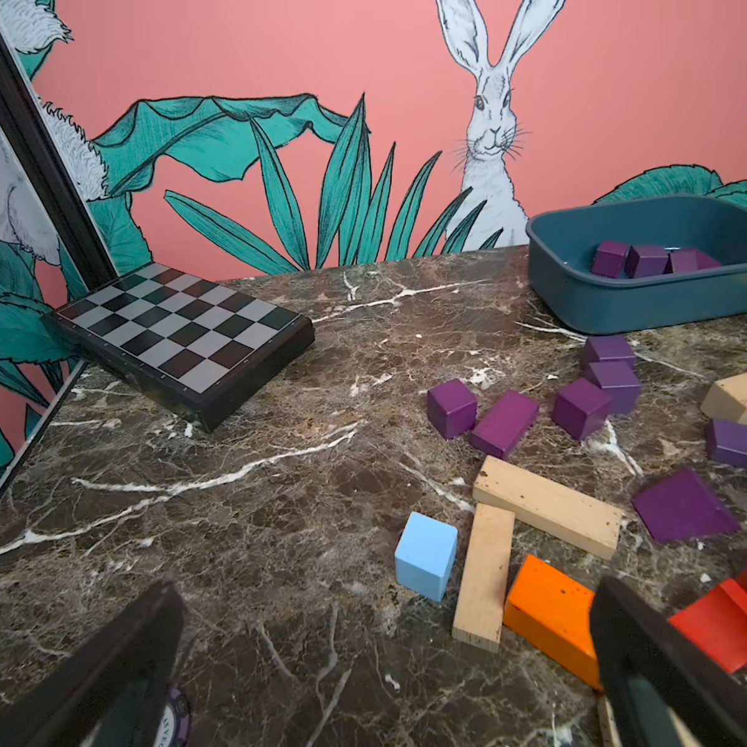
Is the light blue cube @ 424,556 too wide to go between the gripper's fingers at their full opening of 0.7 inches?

yes

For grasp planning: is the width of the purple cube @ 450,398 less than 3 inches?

yes

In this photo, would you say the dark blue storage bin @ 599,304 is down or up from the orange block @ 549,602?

up

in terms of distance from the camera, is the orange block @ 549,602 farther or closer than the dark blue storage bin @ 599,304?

closer

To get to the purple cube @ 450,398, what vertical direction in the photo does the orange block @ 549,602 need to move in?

up

